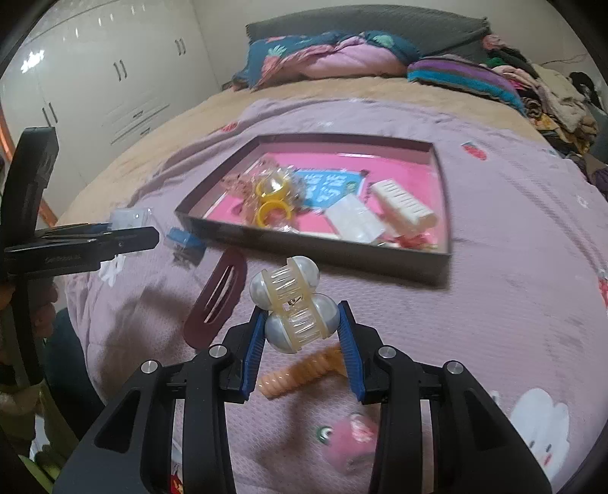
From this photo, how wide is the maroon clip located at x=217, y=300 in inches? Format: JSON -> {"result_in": 1.3}
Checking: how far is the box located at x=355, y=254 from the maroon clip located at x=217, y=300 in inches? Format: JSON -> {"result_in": 5.2}
